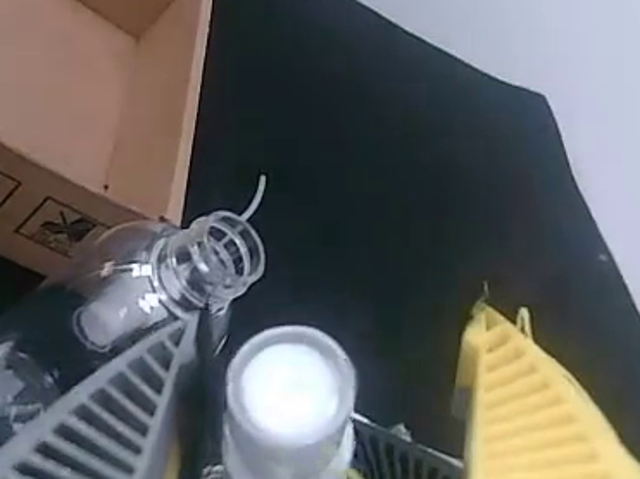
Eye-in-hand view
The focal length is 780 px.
Along the camera's viewing axis, pixel (313, 118) is 482 millimetres out.
Depth comparison of pixel (147, 388) and pixel (602, 149): the farther is pixel (602, 149).
The picture puts pixel (109, 385) at a depth of 101 millimetres.
As for pixel (183, 362) and pixel (268, 178), the farther away is pixel (268, 178).
The depth of pixel (563, 38) is 784 millimetres.
In the real scene, pixel (147, 388) and pixel (109, 385) are separated by 5 millimetres, point to point.
The estimated distance from pixel (563, 38) to pixel (313, 118) is 409 millimetres.
Measured point to point, pixel (602, 149) and pixel (268, 178) are 459 millimetres apart.
